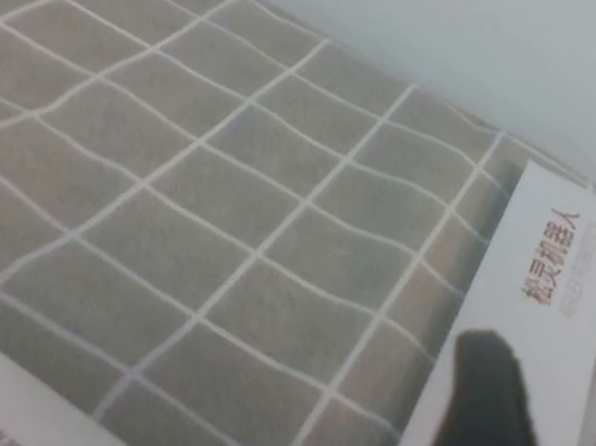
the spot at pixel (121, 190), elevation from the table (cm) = 0
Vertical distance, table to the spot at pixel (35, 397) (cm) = 3
